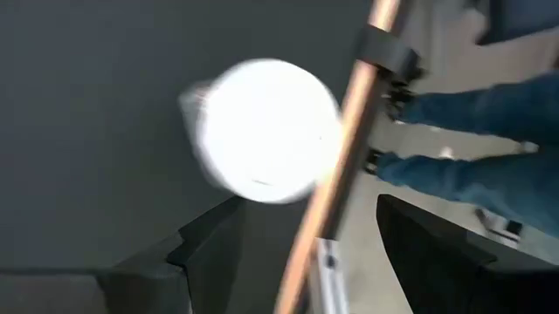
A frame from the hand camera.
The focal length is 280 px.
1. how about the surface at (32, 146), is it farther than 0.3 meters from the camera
no
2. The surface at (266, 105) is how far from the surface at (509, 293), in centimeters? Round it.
A straight line from the surface at (509, 293) to the surface at (266, 105) would be 7 centimeters long.
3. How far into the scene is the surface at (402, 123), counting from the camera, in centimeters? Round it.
The camera sees the surface at (402, 123) at a depth of 121 centimeters.
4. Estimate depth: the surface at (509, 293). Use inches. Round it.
The surface at (509, 293) sits 2 inches from the camera.
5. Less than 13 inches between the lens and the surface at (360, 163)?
yes
